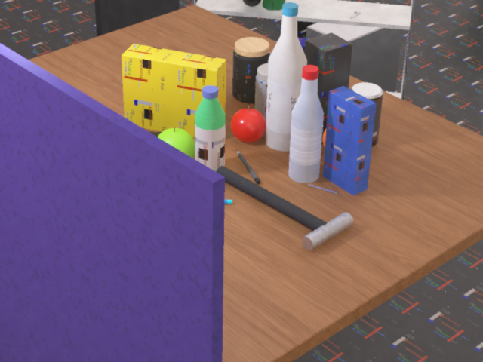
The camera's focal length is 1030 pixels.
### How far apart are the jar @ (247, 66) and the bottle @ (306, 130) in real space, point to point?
1.1 ft

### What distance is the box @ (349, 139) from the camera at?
6.3 ft

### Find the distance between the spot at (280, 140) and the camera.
6.9 ft

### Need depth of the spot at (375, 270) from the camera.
5.8 ft

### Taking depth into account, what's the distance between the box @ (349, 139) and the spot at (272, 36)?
9.4 ft

